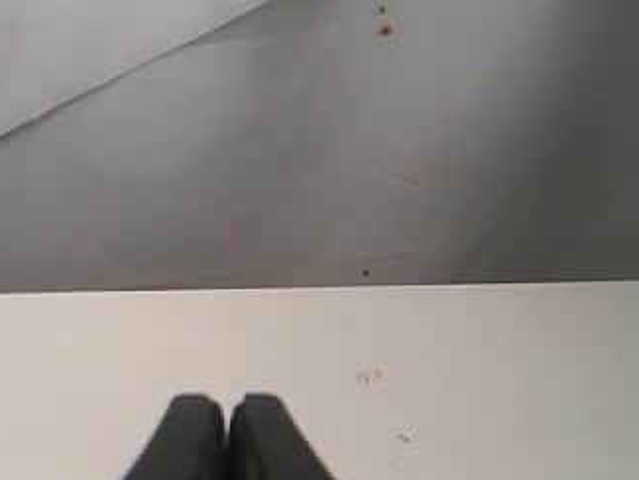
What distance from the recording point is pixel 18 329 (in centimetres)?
65.3

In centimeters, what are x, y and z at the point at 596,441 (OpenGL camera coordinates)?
(14.7, -10.8, -54.3)

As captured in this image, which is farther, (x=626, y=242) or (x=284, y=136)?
(x=626, y=242)

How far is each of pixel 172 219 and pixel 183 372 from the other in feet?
1.304

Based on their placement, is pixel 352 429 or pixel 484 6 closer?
pixel 352 429

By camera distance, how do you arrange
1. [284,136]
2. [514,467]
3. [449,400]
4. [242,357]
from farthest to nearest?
[284,136], [242,357], [449,400], [514,467]

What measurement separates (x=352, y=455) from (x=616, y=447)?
139 millimetres

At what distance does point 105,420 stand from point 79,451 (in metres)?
0.032

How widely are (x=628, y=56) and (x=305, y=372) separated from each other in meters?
0.518

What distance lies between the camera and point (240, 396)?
0.578 metres

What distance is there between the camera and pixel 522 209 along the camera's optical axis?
3.293 ft

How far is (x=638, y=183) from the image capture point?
3.284ft

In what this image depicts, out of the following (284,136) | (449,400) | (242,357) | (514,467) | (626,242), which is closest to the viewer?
(514,467)

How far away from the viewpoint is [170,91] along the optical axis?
928mm

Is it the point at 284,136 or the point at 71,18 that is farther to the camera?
the point at 284,136

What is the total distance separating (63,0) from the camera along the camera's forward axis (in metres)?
0.878

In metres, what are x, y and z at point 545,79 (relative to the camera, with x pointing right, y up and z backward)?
(0.212, 0.152, -0.952)

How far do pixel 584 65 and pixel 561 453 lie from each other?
515mm

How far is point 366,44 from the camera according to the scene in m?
0.926

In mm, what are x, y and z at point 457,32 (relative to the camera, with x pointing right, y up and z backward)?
(127, 194, -928)

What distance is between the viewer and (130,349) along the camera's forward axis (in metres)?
0.629

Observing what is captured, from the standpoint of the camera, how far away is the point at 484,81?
0.949 m

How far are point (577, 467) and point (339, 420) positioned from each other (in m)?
0.127
